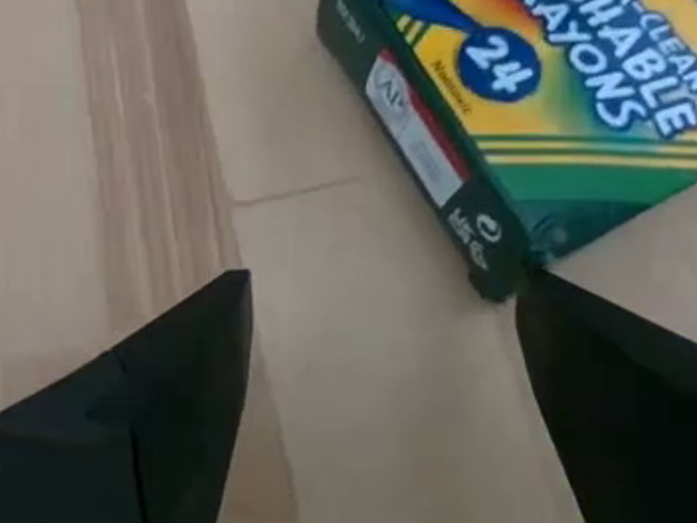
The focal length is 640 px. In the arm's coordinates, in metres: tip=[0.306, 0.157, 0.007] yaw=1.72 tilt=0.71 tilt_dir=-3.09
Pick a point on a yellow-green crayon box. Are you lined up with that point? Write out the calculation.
Yellow-green crayon box: at (602, 24)
Going straight down, the gripper lands at: (366, 311)
Error right in the picture ~ 0.043 m
Error up in the picture ~ 0.051 m
Picture right, in the arm's axes = (cos(yaw), sin(yaw)) = (cos(1.72), sin(1.72)) = (-0.149, 0.989)
Picture up, in the arm's axes = (-sin(yaw), cos(yaw)) = (-0.989, -0.149)
Move = error right * picture right + error up * picture up = 0.043 * (-0.149, 0.989) + 0.051 * (-0.989, -0.149) = (-0.057, 0.035) m
Target = tip + move = (0.306, 0.157) + (-0.057, 0.035) = (0.249, 0.192) m
Distance to move = sqrt((-0.057)**2 + 0.035**2) = 0.067 m
Lined up (within 0.02 m)? 0.067 >= 0.02, so no
